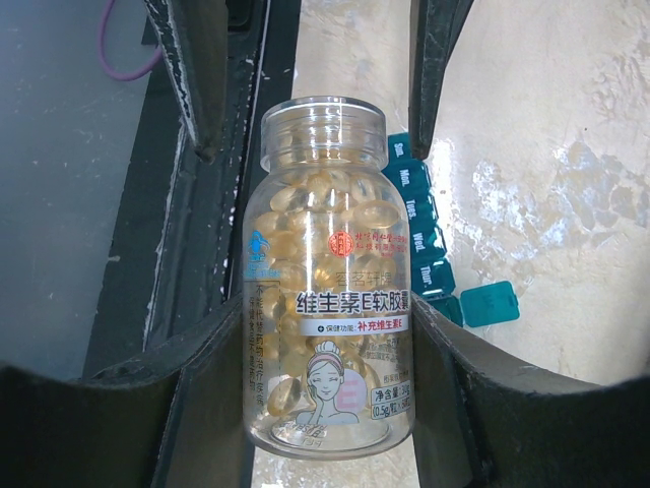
In the real world, how wide is the bottle at pixel (325, 254), in mm? Answer in JSON.

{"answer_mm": 46}

How long is the bottle at pixel (325, 254), in mm? Answer in JSON.

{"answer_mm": 94}

please estimate depth for the bottle at pixel (325, 254)
(Unit: mm) Answer in JSON.

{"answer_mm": 101}

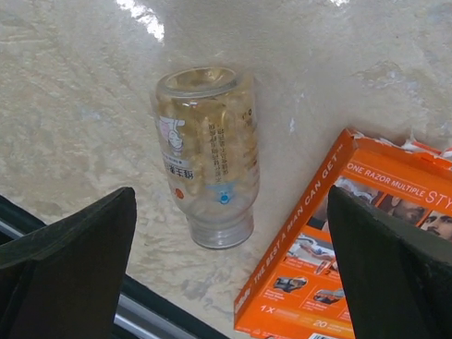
In the real world, how wide is the tan pills at pixel (210, 120), in mm? Answer in JSON.

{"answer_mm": 48}

How long is the pill bottle at pixel (206, 154), in mm? Answer in JSON.

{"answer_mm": 101}

please estimate depth for the pill bottle at pixel (206, 154)
(Unit: mm) Answer in JSON.

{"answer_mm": 170}

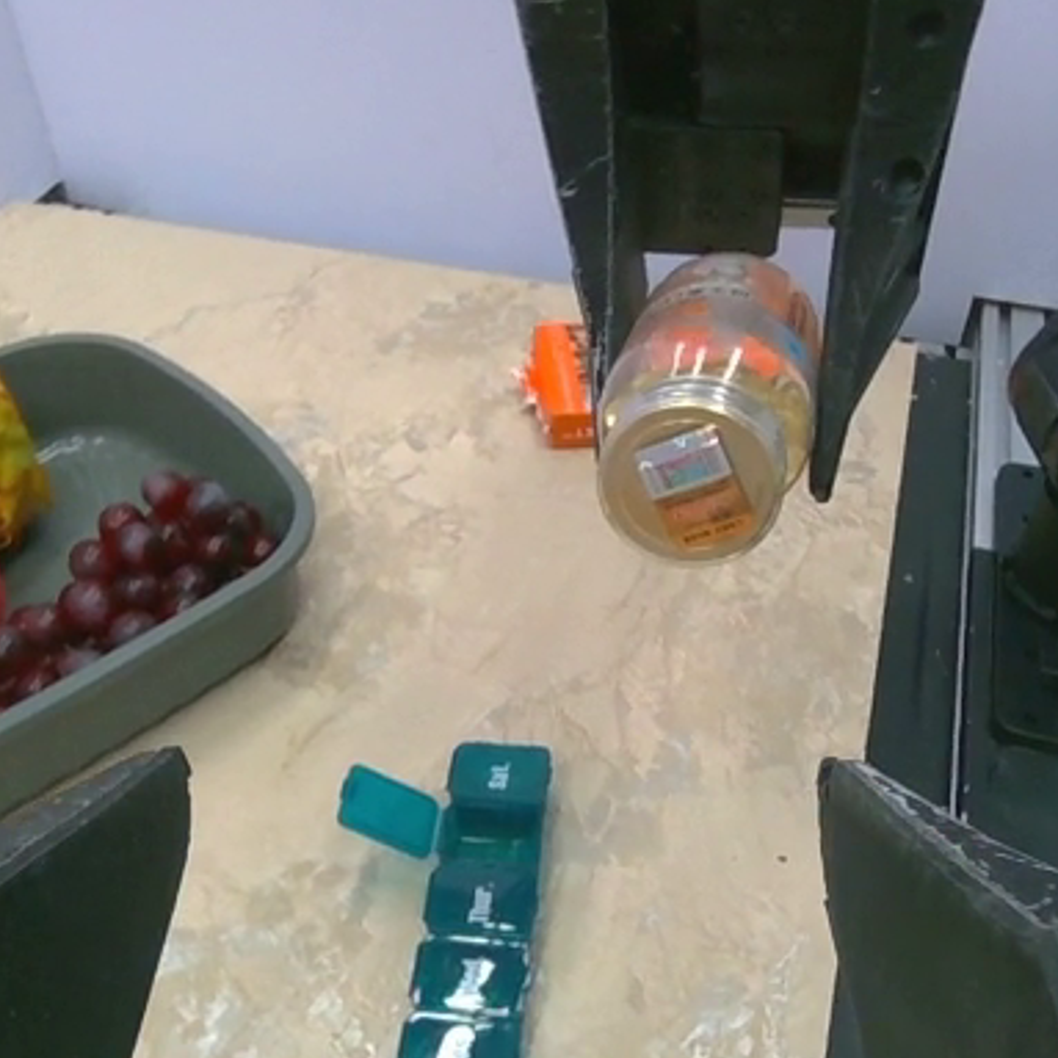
please estimate depth for the organiser at pixel (451, 1045)
(Unit: mm) Answer in JSON.

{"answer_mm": 349}

